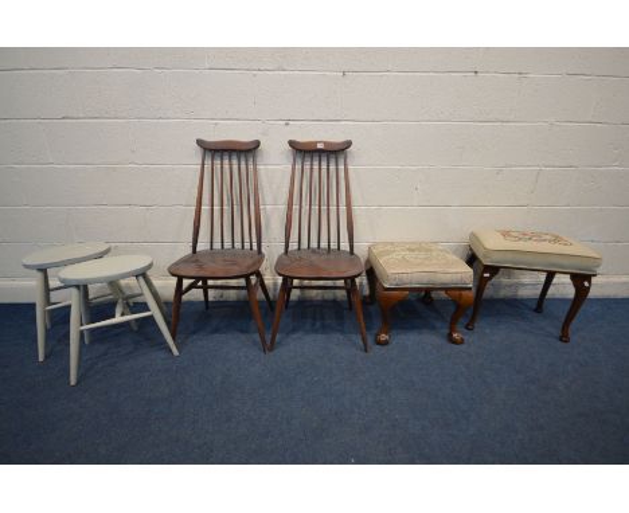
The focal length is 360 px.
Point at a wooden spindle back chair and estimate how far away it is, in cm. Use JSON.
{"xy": [225, 227], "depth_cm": 180.9}
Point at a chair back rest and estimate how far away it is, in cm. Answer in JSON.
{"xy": [319, 195], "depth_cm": 170.9}
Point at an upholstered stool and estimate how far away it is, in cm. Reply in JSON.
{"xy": [534, 261], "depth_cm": 154.3}
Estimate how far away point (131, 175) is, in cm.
172.5
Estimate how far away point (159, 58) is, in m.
1.573
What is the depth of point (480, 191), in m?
1.799
